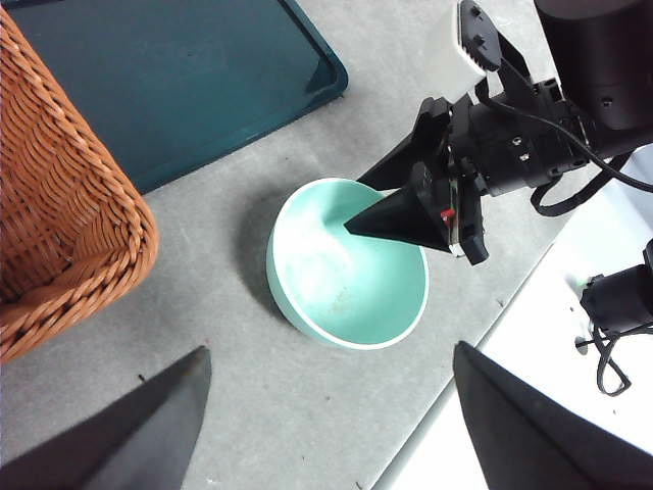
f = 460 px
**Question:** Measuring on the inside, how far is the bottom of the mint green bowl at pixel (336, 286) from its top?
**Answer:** 5.1 cm

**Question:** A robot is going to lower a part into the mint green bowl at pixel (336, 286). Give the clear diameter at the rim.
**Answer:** 11.6 cm

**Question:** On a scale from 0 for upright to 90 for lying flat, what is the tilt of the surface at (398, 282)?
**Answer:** 26°

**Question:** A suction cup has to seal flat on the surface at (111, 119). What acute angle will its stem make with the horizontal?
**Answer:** 89°

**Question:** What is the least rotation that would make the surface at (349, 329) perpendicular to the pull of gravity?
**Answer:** 55°

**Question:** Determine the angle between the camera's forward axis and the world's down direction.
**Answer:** 36°

